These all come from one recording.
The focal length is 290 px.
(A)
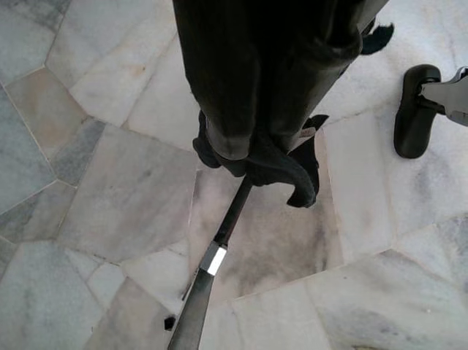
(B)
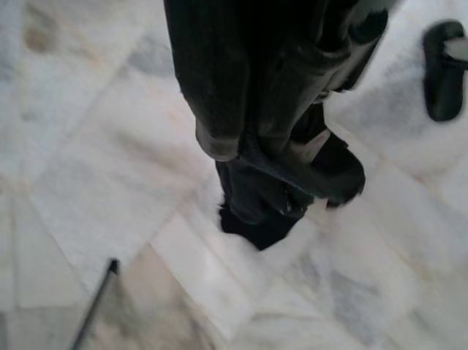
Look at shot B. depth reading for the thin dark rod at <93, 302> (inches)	24.2
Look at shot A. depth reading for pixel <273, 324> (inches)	24.9
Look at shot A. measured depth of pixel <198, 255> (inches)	24.9
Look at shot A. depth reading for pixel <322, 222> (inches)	24.1
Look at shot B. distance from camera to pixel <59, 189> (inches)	27.7
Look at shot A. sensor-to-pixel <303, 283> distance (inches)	24.6
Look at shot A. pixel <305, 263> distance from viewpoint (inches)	24.5
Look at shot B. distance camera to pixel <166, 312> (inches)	27.1
